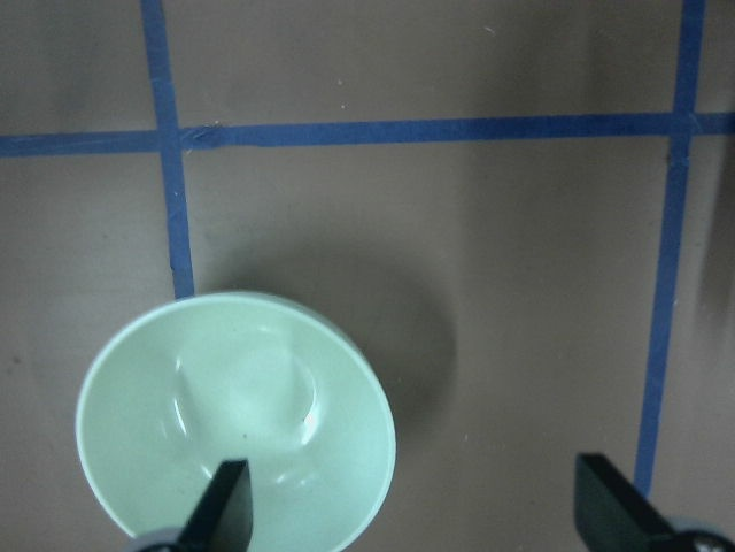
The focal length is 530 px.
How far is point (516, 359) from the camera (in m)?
0.27
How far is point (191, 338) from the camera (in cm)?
26.0
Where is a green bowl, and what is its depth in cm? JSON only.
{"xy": [215, 378], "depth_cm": 27.3}
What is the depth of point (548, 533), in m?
0.30
